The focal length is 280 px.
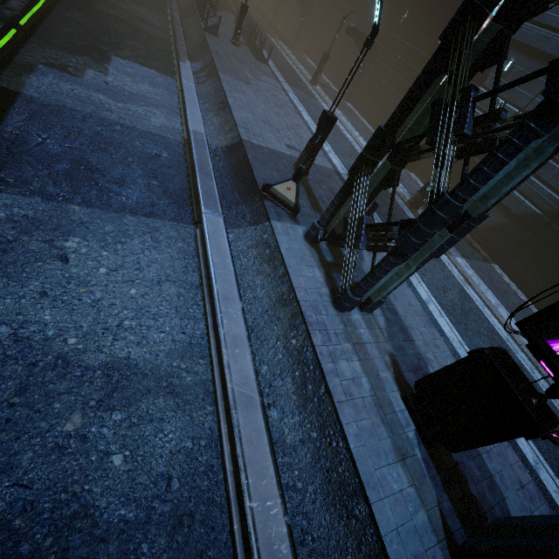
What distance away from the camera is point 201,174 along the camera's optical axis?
9.37m

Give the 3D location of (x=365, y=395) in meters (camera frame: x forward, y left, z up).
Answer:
(6.14, -1.89, -2.54)

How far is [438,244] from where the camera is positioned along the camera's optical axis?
603 cm

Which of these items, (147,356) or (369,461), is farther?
(147,356)

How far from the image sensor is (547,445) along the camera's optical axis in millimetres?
7812

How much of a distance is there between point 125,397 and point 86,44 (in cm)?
1684

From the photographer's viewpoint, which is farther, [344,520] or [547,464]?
[547,464]

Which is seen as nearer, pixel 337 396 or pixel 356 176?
pixel 337 396

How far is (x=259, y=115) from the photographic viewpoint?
14.3 metres

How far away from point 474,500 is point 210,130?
15.2m

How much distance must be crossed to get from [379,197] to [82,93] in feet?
44.3

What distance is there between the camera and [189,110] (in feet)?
39.4

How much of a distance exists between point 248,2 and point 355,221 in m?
58.6

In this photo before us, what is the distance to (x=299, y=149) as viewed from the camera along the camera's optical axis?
13.7 meters

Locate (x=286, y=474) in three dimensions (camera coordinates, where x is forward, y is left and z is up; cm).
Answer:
(534, -13, -373)

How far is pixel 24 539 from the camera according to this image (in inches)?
144

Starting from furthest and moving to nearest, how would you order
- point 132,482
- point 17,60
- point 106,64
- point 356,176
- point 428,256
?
1. point 106,64
2. point 17,60
3. point 356,176
4. point 428,256
5. point 132,482

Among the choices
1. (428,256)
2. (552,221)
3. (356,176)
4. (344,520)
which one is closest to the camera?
(344,520)

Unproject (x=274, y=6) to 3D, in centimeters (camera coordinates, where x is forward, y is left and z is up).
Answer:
(4594, 79, 4486)

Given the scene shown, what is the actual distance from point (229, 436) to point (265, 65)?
2628cm

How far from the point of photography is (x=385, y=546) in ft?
14.6

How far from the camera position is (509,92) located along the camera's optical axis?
53.1 ft

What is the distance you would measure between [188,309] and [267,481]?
3.96 m
